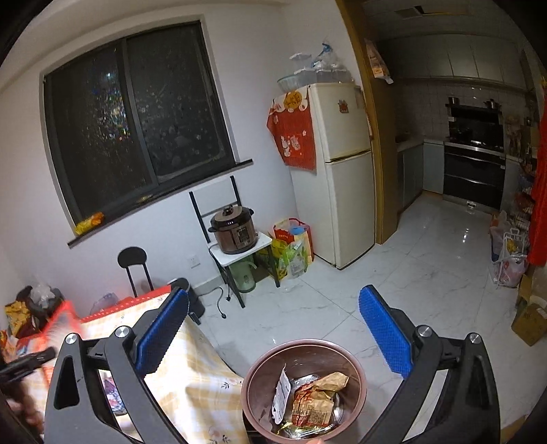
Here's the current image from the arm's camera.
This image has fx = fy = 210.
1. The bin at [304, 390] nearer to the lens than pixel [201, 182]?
yep
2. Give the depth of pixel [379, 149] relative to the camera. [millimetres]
1381 mm
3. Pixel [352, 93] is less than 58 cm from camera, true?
nope
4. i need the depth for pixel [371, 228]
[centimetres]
164 cm
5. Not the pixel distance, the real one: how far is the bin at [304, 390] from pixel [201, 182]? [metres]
1.41 m
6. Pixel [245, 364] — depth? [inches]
40 in
